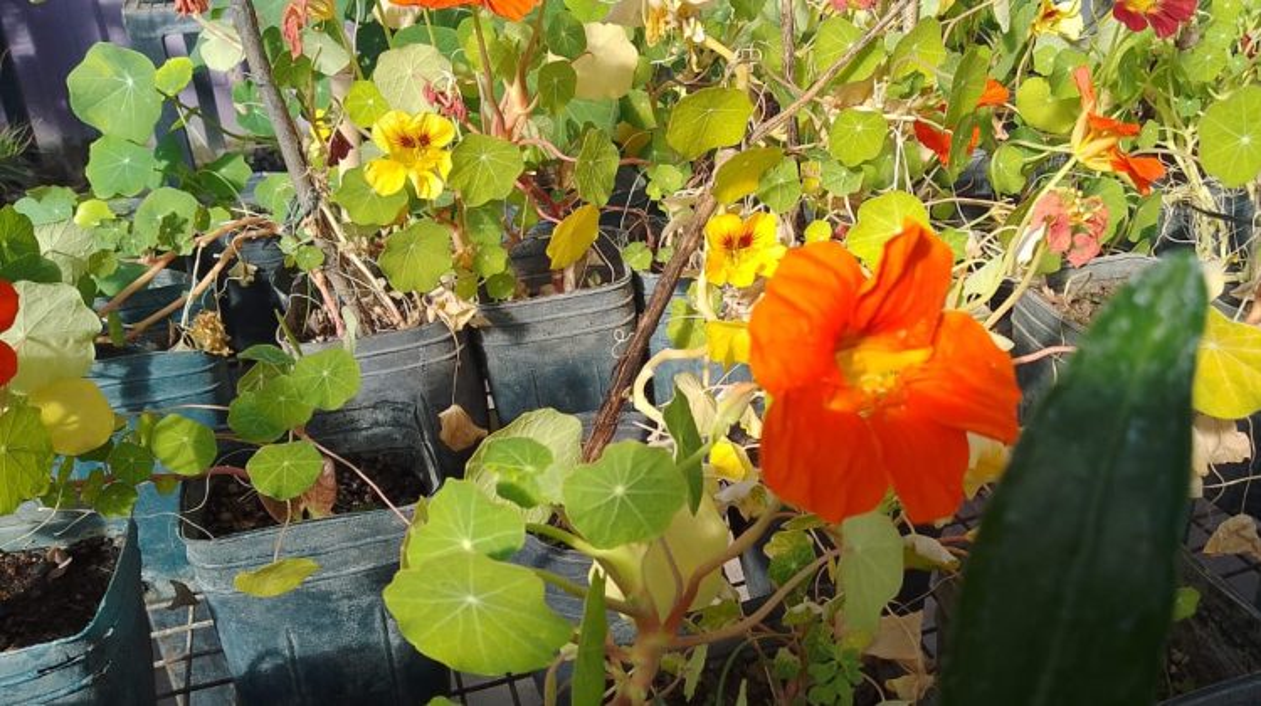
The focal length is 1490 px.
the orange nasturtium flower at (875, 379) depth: 13.3 in.
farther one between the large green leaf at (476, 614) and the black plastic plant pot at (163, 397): The black plastic plant pot.
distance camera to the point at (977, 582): 9.3 in.
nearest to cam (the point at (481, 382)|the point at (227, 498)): The point at (227, 498).
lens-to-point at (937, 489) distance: 12.6 in.
